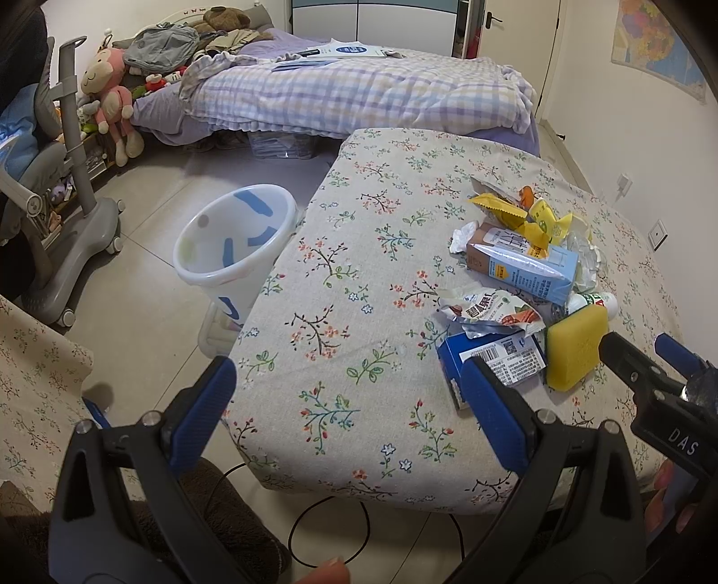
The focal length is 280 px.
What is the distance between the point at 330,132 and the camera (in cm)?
66.4

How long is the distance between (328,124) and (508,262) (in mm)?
604

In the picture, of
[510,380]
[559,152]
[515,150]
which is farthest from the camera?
[559,152]

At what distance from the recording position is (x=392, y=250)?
0.973ft

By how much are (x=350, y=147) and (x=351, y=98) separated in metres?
0.241

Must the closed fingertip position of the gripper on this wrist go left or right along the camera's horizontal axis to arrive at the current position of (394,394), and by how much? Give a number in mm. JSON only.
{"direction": "right", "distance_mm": 36}

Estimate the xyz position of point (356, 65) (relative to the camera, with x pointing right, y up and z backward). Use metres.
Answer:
(0.024, 0.594, -0.579)

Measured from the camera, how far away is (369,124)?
593 millimetres

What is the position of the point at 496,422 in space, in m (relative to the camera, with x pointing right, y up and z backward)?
(0.049, -0.046, -0.074)

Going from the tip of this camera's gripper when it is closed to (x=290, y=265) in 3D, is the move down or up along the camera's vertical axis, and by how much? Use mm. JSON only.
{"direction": "up", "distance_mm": 55}

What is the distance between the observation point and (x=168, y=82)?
0.875 meters

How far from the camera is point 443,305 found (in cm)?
23.2

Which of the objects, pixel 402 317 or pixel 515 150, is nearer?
pixel 402 317

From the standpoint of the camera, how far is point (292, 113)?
64.9 cm

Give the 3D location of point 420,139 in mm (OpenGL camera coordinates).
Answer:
(141, 279, -472)

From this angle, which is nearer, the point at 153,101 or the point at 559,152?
the point at 153,101

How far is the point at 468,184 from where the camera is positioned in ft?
1.280

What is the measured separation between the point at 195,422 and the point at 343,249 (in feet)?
0.805

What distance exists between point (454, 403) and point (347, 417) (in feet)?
0.286

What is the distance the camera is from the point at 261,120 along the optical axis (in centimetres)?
69.7

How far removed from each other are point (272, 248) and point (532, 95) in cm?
67.6

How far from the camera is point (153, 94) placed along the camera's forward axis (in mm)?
834

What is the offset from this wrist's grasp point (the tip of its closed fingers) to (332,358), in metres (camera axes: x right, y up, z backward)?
(-0.013, -0.026, -0.090)

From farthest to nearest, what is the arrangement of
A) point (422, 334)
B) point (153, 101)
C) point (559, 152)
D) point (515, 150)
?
point (559, 152)
point (153, 101)
point (515, 150)
point (422, 334)

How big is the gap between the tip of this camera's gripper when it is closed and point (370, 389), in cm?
9.1

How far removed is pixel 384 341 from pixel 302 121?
0.673 m
